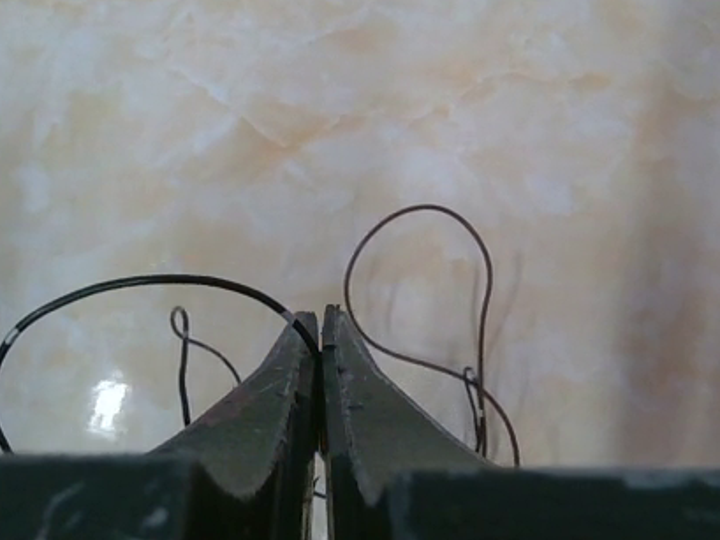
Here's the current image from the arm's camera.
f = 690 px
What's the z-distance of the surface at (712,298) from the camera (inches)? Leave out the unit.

10.2

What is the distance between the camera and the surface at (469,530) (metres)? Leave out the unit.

0.033

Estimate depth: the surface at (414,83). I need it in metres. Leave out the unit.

0.293

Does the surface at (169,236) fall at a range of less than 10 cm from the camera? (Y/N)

N

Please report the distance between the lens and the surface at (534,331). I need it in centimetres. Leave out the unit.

26.6

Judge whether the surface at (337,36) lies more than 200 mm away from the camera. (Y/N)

Y

